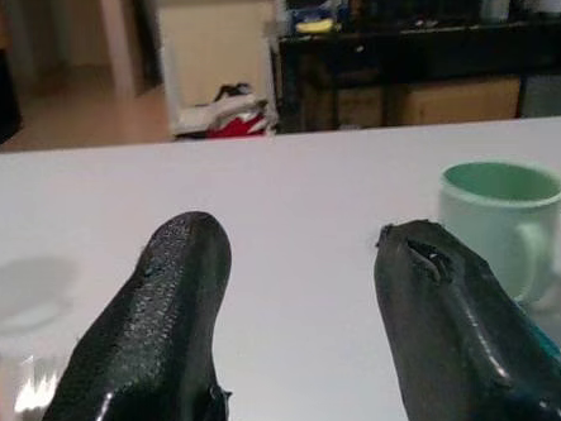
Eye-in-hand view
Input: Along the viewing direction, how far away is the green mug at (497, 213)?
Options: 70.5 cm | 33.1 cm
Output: 33.1 cm
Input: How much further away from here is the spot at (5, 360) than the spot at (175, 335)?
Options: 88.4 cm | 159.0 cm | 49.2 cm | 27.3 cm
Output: 27.3 cm
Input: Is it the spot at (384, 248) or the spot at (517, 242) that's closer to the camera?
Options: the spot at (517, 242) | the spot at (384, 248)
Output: the spot at (384, 248)
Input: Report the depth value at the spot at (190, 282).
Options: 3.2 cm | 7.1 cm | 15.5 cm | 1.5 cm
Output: 7.1 cm
